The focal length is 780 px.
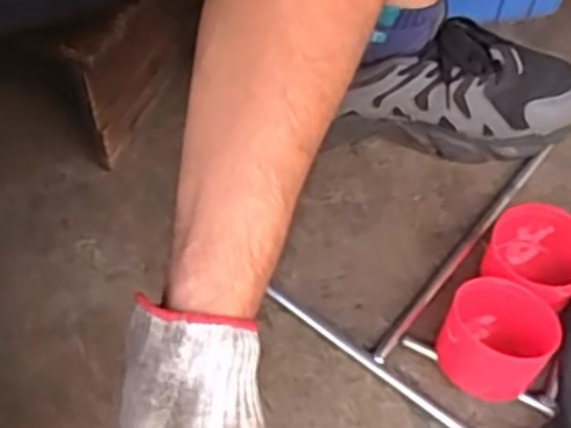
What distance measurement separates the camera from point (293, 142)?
360mm

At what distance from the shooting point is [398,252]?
0.606 metres

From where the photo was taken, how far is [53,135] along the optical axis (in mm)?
650

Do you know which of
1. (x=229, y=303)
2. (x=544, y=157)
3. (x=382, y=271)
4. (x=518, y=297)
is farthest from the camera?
(x=544, y=157)

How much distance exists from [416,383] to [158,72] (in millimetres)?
332

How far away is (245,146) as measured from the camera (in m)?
0.358

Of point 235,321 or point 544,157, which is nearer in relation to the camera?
point 235,321

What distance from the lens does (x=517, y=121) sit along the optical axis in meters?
0.638

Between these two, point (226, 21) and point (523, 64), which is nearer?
point (226, 21)

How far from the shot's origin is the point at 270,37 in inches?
14.16

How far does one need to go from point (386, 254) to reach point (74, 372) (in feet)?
0.810

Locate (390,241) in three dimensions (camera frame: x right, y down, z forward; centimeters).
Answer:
(7.9, 2.1, 61.1)

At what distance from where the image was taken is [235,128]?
0.361 meters

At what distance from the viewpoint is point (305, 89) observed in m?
0.360

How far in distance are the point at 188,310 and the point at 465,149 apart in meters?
0.370

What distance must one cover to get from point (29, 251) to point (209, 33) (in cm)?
28.7

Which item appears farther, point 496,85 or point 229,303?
point 496,85

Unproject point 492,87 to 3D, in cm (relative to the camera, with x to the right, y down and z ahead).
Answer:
(15.9, -9.8, 61.8)

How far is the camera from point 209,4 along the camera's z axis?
15.14 inches

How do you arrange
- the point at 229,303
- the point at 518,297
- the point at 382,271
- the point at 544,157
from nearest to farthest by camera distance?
the point at 229,303 < the point at 518,297 < the point at 382,271 < the point at 544,157

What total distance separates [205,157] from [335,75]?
2.85 inches

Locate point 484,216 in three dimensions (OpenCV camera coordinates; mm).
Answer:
(153, 1, 624)

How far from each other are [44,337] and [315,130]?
28.9 cm
